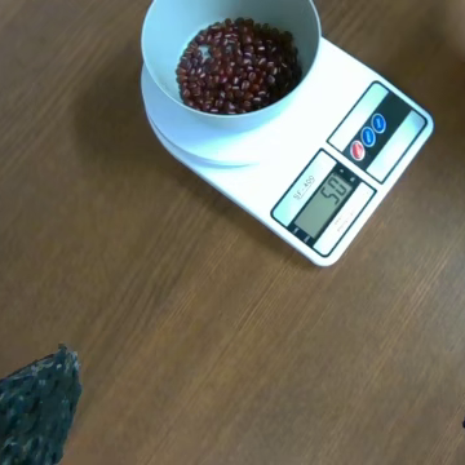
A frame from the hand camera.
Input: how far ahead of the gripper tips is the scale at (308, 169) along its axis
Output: Approx. 243mm
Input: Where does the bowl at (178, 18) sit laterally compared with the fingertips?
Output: 75mm to the left
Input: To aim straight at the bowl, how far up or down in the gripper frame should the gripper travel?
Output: 79mm up
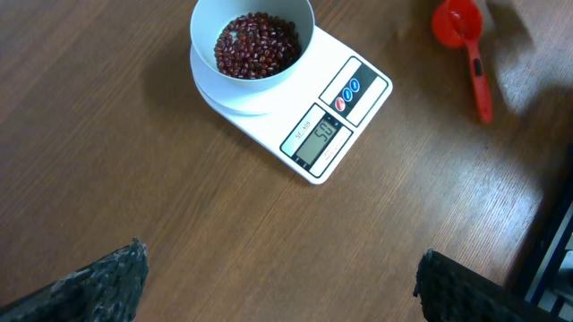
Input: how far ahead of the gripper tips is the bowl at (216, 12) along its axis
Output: Approx. 273mm
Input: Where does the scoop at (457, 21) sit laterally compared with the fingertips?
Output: 207mm to the right
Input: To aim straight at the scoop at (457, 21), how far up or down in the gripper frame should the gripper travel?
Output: 72mm up
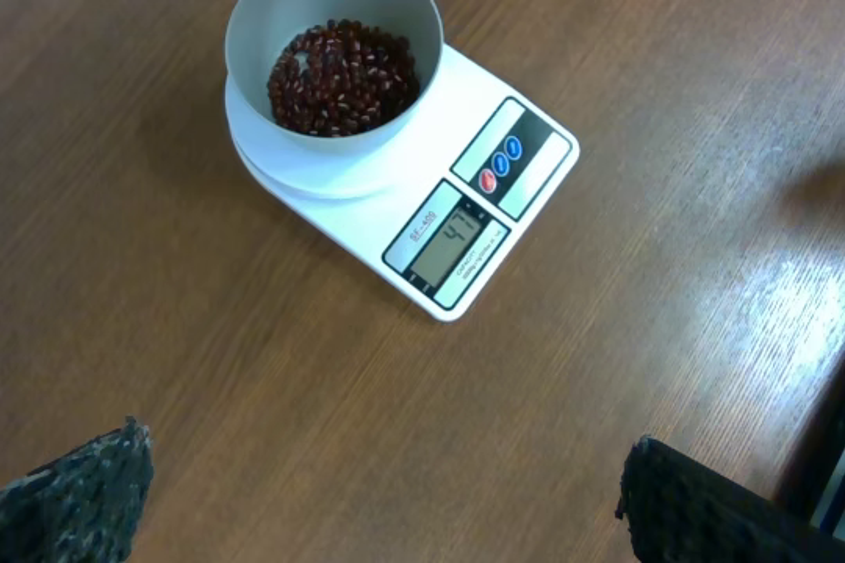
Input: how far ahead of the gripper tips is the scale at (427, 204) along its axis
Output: Approx. 243mm
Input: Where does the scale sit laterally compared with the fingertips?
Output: 21mm to the right
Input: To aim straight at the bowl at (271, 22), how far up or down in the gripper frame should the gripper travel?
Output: 79mm up
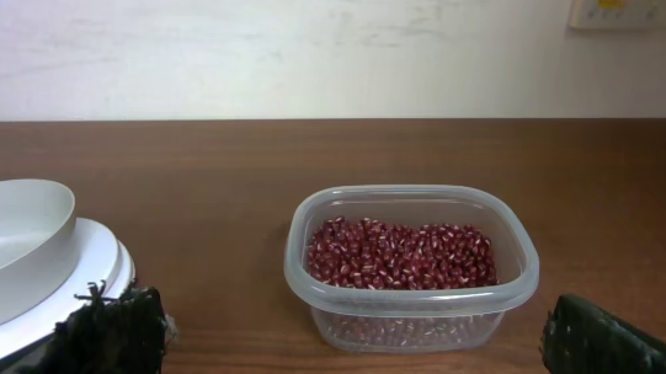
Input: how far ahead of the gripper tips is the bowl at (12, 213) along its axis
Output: Approx. 185mm
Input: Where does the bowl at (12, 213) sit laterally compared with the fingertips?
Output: 266mm to the left
